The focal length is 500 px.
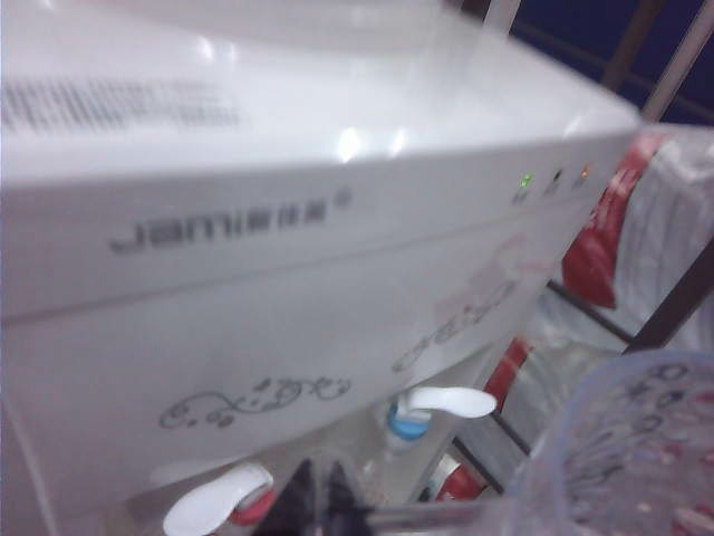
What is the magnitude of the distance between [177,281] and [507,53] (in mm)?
244

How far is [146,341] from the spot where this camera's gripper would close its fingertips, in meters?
0.080

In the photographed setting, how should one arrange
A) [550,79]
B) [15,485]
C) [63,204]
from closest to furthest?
[63,204]
[15,485]
[550,79]

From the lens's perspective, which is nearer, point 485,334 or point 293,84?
point 293,84

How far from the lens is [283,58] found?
0.192 meters

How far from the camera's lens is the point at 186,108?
0.144 metres

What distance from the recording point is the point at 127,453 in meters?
0.176

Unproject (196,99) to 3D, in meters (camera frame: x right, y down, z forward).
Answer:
(-0.050, -0.050, 0.150)

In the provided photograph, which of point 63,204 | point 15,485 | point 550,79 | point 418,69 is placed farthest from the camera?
point 550,79

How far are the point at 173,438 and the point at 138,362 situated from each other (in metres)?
0.046

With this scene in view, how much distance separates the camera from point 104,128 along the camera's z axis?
125mm

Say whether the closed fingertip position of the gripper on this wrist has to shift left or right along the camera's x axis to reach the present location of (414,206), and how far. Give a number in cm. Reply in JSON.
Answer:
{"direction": "right", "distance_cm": 2.6}

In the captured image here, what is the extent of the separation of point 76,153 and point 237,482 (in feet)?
0.523

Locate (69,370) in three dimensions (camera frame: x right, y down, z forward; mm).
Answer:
(-82, 28, 141)

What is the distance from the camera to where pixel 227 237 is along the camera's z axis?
14.3cm

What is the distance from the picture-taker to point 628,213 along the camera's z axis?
47.0cm

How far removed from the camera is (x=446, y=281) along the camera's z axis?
22.6 centimetres

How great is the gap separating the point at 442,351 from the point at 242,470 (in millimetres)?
114

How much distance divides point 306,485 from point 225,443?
133 millimetres

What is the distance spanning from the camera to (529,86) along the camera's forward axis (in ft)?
0.829

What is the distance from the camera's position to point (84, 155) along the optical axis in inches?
4.53

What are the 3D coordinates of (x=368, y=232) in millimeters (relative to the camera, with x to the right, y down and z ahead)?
(1, -13, 175)

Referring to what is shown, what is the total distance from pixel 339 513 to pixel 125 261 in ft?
0.284

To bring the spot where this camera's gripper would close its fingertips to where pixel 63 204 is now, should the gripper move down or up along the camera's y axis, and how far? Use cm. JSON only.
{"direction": "up", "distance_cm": 5.2}

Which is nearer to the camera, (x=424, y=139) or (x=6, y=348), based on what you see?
(x=6, y=348)

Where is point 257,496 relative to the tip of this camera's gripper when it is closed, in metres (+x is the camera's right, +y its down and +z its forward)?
(-0.040, 0.065, 0.137)

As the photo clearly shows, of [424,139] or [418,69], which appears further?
[418,69]
